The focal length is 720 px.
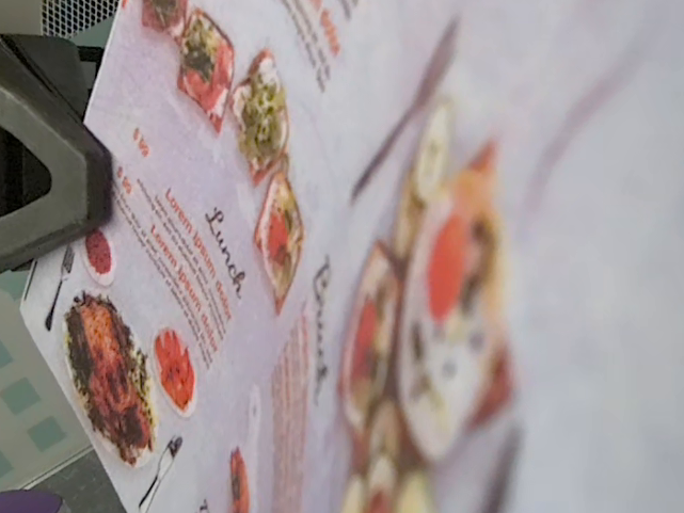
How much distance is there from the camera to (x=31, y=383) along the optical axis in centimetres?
67.5

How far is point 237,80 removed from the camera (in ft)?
0.401

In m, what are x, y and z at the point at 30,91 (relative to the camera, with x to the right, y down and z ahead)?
(-0.082, -0.041, 0.176)

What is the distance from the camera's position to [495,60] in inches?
2.49

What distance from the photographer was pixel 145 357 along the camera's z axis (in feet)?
0.522

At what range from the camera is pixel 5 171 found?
199mm

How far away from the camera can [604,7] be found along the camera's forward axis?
0.178ft

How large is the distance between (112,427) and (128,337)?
25mm

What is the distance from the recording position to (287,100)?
10.8 centimetres

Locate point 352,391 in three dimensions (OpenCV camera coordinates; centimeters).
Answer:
(0.1, 1.4, 8.1)

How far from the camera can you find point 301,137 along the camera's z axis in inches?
4.08

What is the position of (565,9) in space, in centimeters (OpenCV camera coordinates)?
(1.7, -1.8, 5.7)

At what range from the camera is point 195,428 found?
142 mm
